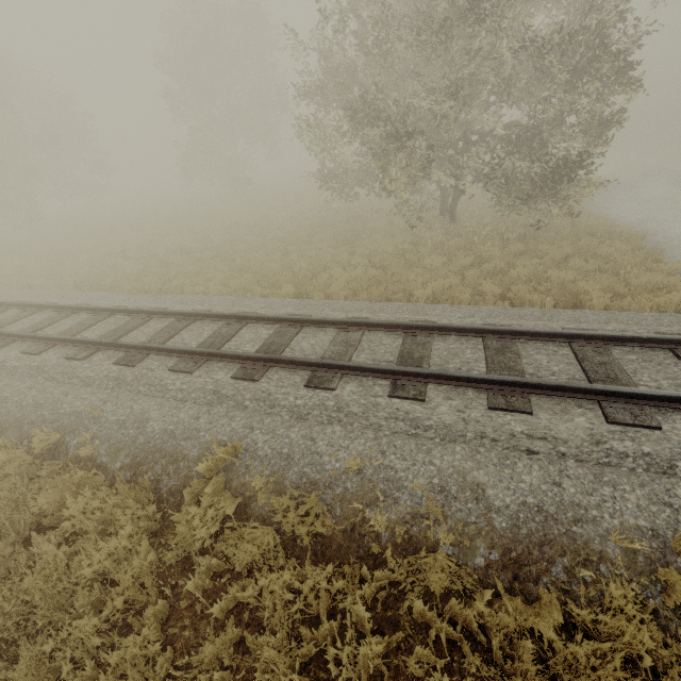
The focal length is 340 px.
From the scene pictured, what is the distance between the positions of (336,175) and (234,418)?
1499 centimetres

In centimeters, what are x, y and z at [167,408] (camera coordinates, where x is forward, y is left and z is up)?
(572, 291, -114)

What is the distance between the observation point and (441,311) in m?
7.82

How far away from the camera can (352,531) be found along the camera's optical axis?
3930 millimetres

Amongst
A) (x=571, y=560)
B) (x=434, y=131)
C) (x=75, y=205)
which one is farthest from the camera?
(x=75, y=205)

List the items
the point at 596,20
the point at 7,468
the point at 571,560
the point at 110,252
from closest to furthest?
the point at 571,560
the point at 7,468
the point at 596,20
the point at 110,252

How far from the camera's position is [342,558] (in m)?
3.85

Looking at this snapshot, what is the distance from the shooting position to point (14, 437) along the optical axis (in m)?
5.81

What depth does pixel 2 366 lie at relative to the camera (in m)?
7.41

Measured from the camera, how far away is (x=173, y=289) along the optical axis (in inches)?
450

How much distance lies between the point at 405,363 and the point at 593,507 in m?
3.03

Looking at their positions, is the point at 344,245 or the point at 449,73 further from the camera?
the point at 344,245

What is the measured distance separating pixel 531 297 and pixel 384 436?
5.66m

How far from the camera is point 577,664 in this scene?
268 centimetres

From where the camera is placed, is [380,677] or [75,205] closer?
[380,677]

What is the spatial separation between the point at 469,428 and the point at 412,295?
5.75 m

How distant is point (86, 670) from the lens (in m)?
3.18

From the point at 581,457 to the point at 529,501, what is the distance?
97 centimetres

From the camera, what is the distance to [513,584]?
3.38 metres

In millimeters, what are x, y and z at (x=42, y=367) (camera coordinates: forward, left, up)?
(7129, 6249, -568)

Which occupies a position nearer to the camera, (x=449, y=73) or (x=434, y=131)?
(x=449, y=73)
